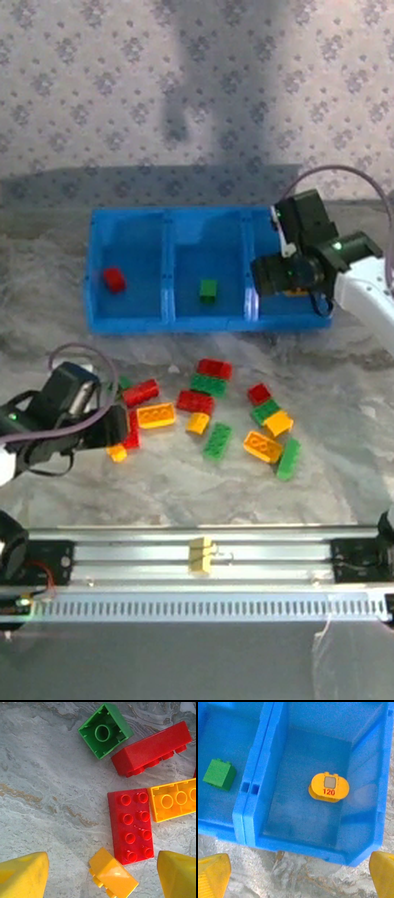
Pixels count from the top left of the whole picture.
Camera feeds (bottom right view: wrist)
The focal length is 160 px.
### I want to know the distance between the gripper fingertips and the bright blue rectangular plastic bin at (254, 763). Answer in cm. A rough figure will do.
Around 12 cm.

